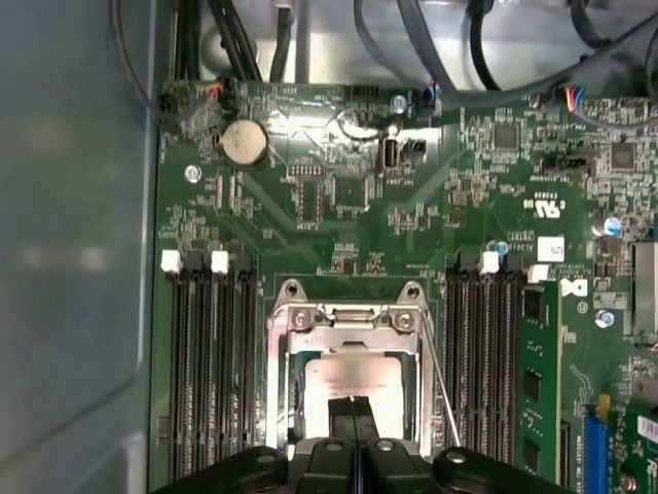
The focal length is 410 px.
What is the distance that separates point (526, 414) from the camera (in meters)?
0.18

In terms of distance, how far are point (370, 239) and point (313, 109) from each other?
66mm

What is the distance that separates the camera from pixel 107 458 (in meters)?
0.15

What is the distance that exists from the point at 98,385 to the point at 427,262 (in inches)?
5.60

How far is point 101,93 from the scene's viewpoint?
5.53 inches

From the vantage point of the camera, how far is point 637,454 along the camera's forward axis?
0.16m

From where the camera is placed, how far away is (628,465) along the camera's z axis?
16.8 cm

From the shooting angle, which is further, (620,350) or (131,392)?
(620,350)

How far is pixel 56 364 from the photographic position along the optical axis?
11.9cm

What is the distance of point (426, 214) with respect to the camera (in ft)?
0.62

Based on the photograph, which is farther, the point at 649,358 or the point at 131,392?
the point at 649,358

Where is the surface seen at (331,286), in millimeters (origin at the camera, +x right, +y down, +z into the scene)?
(2, 16, 188)

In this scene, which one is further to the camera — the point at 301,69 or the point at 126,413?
the point at 301,69

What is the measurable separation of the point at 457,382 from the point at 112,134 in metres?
0.18

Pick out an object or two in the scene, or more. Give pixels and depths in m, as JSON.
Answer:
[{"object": "cpu", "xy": [345, 373], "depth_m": 0.179}]

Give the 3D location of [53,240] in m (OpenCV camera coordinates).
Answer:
(-0.079, -0.003, 0.117)

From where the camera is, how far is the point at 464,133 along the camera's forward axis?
0.631ft

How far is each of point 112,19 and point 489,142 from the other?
165mm
